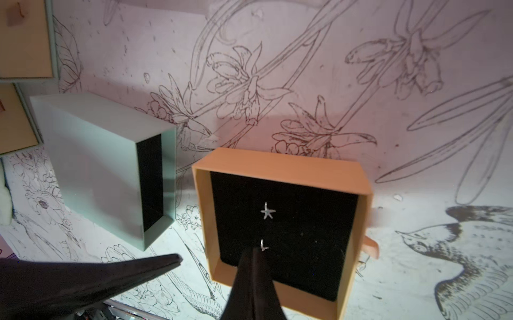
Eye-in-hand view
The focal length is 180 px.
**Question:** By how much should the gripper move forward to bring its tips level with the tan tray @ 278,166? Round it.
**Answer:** 2 centimeters in the pointing direction.

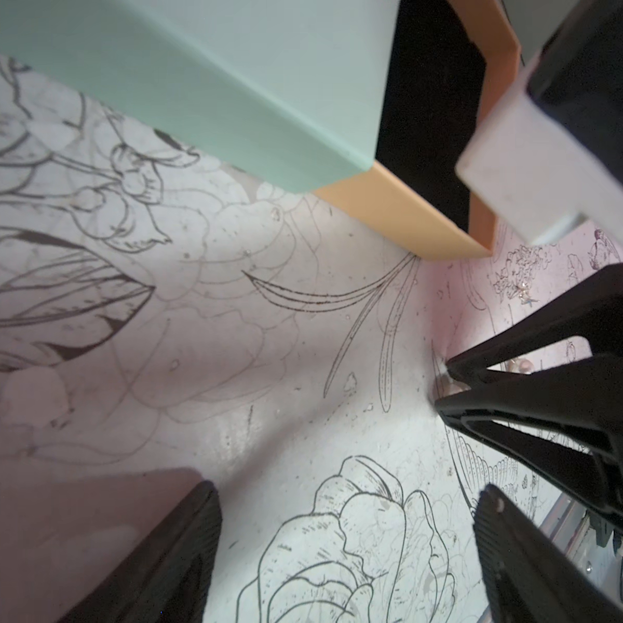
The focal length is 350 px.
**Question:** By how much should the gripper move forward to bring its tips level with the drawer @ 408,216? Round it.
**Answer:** 5 centimeters in the pointing direction.

